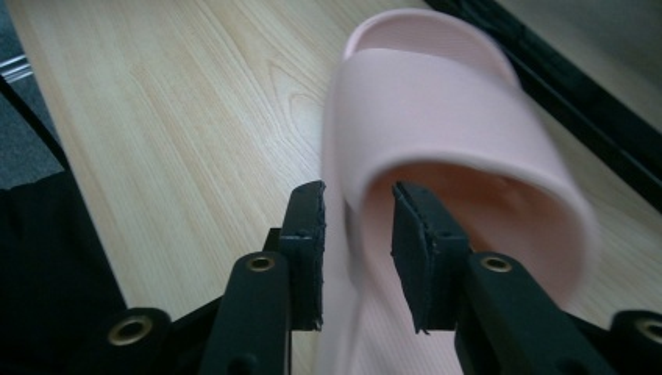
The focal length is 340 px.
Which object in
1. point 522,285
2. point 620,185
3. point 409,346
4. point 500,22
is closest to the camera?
point 522,285

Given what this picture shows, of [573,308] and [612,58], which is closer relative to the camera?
[573,308]

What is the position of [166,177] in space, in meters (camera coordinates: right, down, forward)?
(-0.089, -0.005, 0.184)

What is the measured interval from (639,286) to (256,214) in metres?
0.19

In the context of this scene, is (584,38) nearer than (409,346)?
No

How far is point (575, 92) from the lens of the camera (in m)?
0.20

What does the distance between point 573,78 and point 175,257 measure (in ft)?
0.80

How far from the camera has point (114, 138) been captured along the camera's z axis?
0.19 metres

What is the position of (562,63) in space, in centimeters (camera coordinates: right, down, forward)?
(14.2, -7.6, 20.6)

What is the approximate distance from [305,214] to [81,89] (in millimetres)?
204

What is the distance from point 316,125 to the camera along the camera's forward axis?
0.20 meters

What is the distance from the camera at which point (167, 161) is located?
0.19 m

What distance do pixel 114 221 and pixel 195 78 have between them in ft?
0.32

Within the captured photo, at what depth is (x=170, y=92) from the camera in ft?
0.68

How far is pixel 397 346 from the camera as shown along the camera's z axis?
5.94 inches

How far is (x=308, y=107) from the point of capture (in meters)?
0.20

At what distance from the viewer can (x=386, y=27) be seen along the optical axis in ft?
0.71
